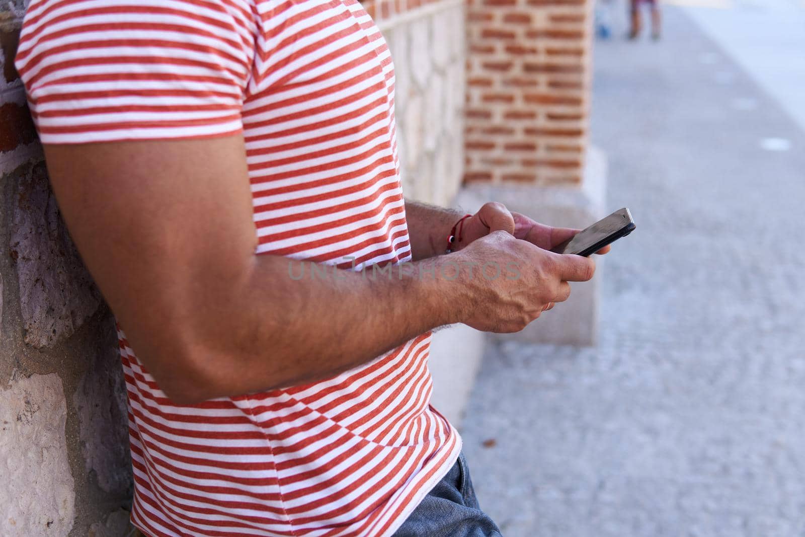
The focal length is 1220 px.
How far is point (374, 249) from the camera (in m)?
1.524
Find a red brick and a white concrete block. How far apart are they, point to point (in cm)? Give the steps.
Red brick: at (555, 132), depth: about 411.8 cm
White concrete block: at (556, 214), depth: about 403.9 cm
Difference across the image: about 28.0 cm
Depth difference = 411.8 - 403.9 = 7.9 cm
Total distance = sqrt(difference across the image^2 + depth difference^2) = sqrt(28.0^2 + 7.9^2) = 29.1 cm
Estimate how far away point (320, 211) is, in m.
1.448
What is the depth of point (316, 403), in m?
1.486
